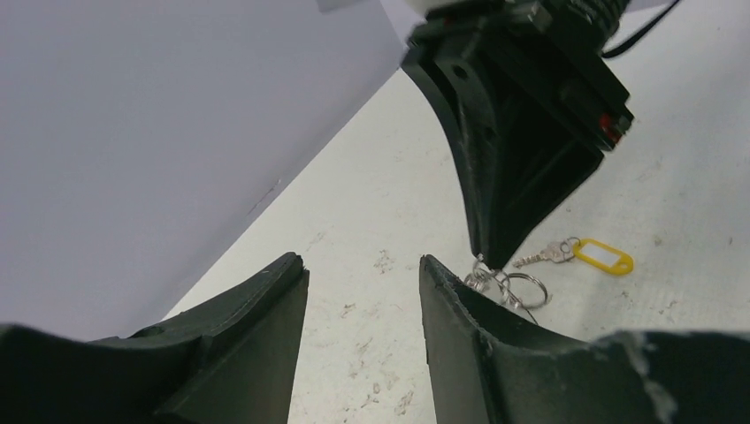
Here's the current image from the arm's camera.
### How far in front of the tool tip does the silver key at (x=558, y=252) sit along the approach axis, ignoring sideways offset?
11 cm in the pointing direction.

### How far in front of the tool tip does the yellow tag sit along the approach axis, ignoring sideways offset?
9 cm in the pointing direction.

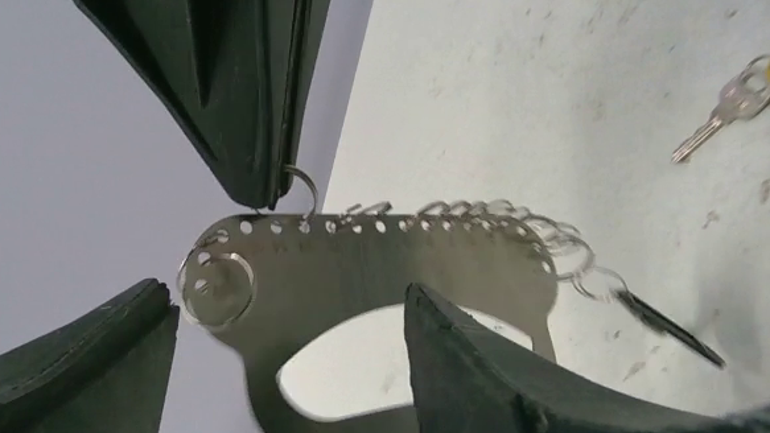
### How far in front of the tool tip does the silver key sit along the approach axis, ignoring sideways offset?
14 cm in the pointing direction.

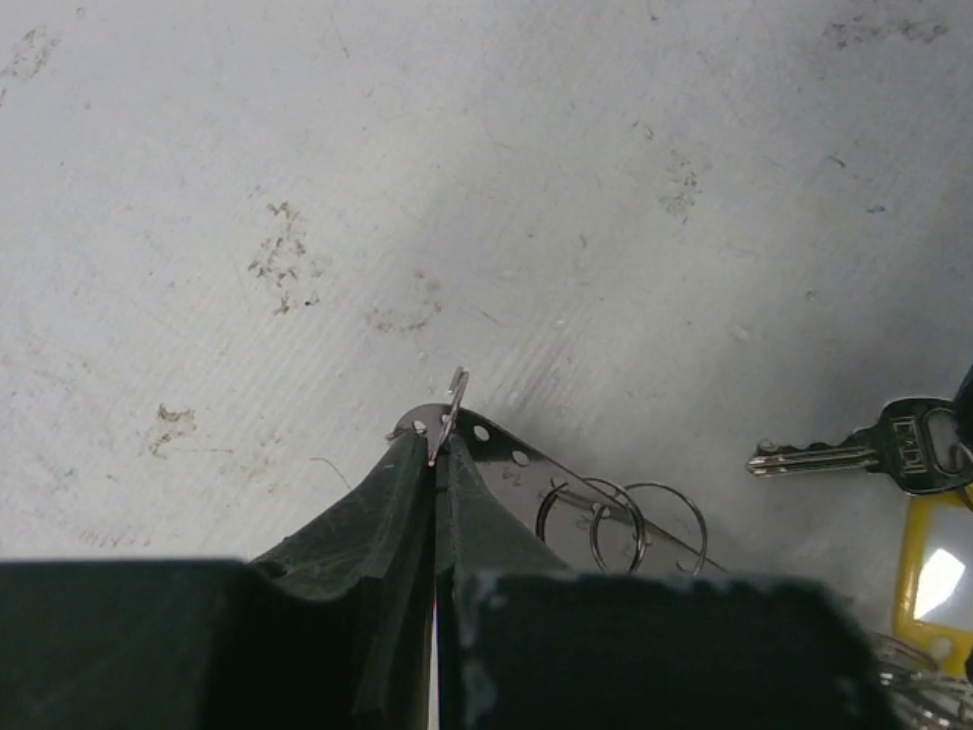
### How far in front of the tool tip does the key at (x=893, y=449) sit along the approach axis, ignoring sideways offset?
1 cm in the pointing direction.

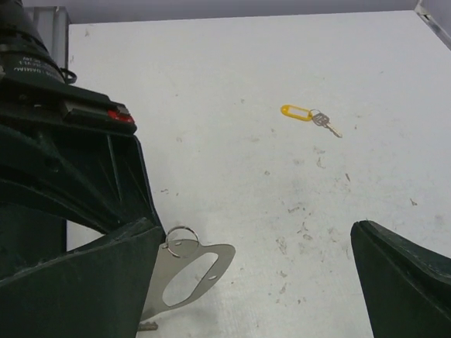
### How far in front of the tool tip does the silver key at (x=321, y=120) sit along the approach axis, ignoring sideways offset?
32 cm in the pointing direction.

